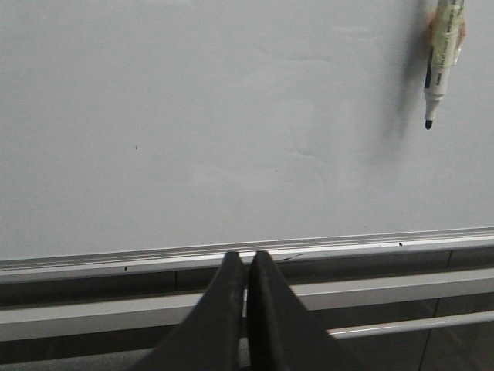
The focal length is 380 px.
Input: In this wrist-cam shot, is the whole marker right of the fingers? Yes or no?
Output: yes
Input: How far does the TCP still need to travel forward to reach the level of the whole marker?
Output: about 6.7 inches
